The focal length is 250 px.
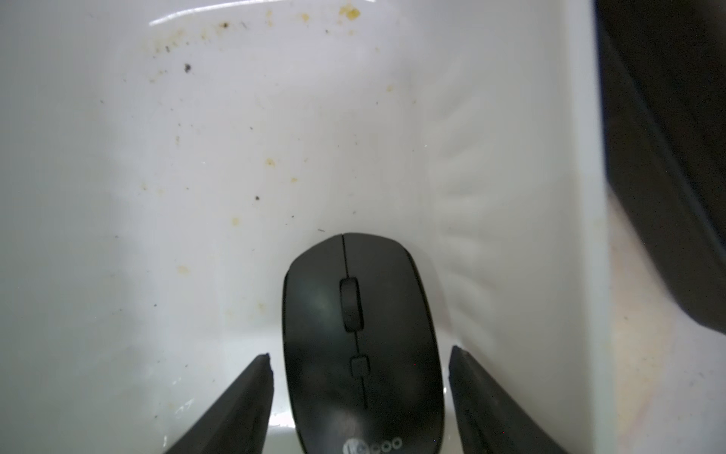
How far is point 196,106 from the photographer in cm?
11.1

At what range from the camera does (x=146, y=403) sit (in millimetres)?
110

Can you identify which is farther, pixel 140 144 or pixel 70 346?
pixel 140 144

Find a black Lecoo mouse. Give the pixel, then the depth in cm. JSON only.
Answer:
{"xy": [360, 314], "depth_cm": 9.5}

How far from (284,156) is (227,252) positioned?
1.87 inches

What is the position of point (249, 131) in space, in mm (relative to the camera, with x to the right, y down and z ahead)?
(-49, -37, 112)

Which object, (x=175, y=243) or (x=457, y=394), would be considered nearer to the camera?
(x=457, y=394)

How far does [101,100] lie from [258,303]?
107mm

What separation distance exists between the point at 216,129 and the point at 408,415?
13.2cm

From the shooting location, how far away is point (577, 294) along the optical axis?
5.5 centimetres

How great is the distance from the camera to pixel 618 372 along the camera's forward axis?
4.86 inches

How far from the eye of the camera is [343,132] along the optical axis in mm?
113

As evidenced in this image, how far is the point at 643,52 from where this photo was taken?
7.5cm

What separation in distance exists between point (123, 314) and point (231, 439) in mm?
74

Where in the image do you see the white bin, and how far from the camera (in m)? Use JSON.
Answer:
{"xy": [196, 157], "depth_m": 0.112}

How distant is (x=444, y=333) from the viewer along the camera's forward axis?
11.8 centimetres

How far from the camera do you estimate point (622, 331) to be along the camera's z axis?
122 millimetres

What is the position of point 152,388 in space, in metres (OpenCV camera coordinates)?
(-0.091, 0.068, 0.112)
